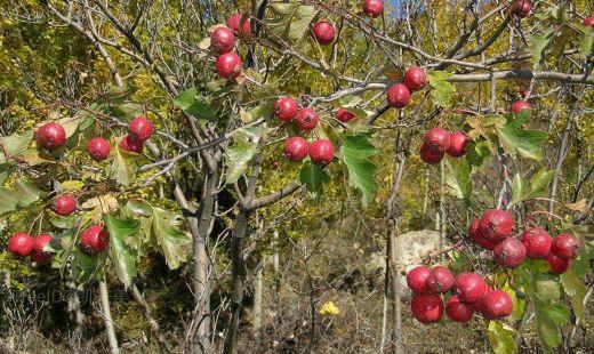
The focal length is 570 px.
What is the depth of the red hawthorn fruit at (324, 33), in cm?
50.8
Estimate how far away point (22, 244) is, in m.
0.488
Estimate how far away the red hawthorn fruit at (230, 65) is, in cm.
43.8
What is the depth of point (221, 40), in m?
0.450
